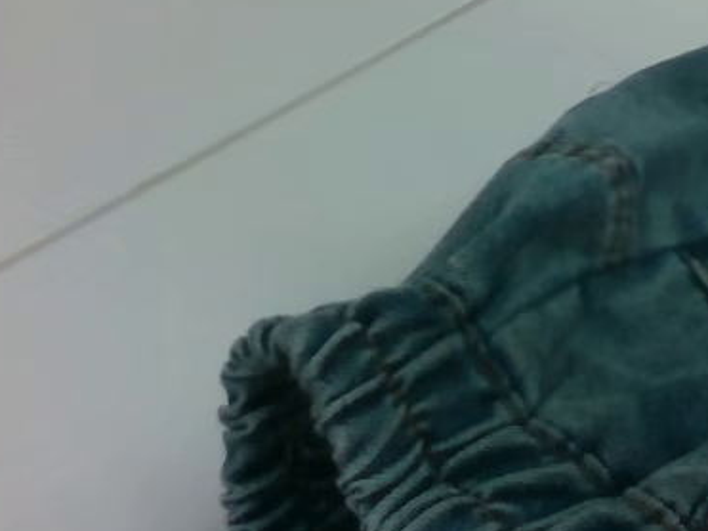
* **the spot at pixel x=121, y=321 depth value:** 334 mm
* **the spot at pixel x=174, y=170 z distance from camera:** 373 mm
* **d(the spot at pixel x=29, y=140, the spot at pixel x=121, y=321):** 94 mm
